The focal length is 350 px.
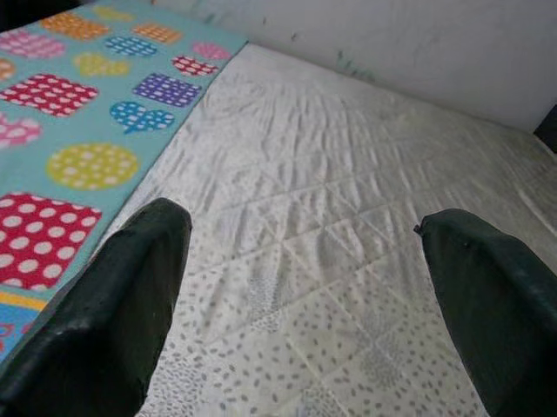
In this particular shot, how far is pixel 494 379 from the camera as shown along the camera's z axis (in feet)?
0.238

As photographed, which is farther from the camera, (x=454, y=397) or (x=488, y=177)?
(x=488, y=177)

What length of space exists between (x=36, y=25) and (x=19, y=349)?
1119mm

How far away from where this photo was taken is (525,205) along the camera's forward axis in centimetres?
93.4

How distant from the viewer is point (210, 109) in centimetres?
83.3

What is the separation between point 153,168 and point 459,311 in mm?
603

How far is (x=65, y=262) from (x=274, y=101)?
2.261 ft

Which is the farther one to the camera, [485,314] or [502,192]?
[502,192]

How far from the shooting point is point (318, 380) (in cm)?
41.1

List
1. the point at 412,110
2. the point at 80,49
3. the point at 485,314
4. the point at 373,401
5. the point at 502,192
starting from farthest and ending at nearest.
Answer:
the point at 412,110 → the point at 502,192 → the point at 80,49 → the point at 373,401 → the point at 485,314

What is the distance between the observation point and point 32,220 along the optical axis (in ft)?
1.534

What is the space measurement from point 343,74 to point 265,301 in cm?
110.3

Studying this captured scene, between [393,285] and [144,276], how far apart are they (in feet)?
1.794

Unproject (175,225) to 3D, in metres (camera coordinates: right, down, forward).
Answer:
(-0.025, 0.005, 0.085)

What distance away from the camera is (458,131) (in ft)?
3.995

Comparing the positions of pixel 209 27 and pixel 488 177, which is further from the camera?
pixel 209 27

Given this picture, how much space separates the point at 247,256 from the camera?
52.4cm

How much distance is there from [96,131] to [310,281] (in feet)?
1.567

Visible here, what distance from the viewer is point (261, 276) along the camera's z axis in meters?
0.502

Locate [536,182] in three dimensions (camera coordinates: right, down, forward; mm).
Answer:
(771, -72, 1073)

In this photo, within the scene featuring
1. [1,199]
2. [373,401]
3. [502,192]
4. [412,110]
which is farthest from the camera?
[412,110]

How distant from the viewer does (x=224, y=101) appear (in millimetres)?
888

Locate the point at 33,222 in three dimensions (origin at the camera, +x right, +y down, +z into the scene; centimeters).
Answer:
(-32.5, 2.2, 46.4)
